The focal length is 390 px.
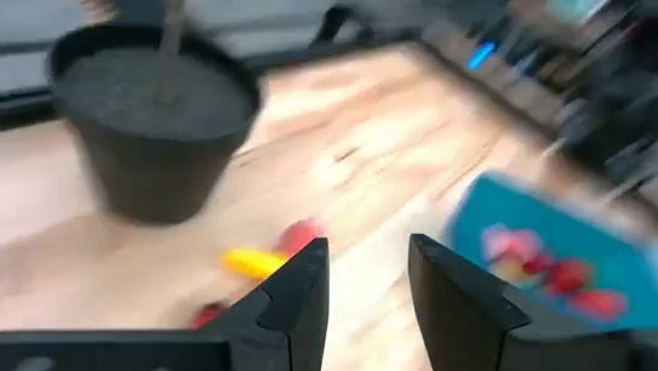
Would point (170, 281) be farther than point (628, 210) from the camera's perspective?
No

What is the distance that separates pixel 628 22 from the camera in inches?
15.52

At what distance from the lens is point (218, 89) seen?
0.878 feet

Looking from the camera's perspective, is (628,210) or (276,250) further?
(628,210)

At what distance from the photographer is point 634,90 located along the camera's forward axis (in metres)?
0.38

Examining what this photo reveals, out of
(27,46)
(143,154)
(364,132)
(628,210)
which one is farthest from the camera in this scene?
(27,46)

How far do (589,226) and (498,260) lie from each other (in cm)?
9.7

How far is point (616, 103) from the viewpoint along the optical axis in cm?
39.1

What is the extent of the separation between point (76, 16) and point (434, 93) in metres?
1.88

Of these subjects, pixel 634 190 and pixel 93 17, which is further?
pixel 93 17

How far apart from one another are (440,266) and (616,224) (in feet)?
1.94

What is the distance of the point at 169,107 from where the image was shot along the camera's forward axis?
9.35 inches

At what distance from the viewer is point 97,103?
21.8 centimetres

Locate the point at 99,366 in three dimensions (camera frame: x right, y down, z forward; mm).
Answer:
(-21, 17, 36)

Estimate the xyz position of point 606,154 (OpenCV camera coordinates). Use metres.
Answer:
(0.419, -0.047, 0.585)

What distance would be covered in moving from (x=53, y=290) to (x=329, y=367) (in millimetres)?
170

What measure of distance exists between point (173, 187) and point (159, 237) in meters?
0.05

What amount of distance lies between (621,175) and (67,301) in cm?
70.1

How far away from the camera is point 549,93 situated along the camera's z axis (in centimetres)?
45.6

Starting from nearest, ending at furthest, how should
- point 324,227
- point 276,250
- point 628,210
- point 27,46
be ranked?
point 276,250 < point 324,227 < point 628,210 < point 27,46

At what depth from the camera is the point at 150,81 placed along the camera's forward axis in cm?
24.7

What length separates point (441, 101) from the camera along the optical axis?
1.996 ft

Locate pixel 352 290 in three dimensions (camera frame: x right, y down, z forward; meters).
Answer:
(0.018, 0.080, 0.300)
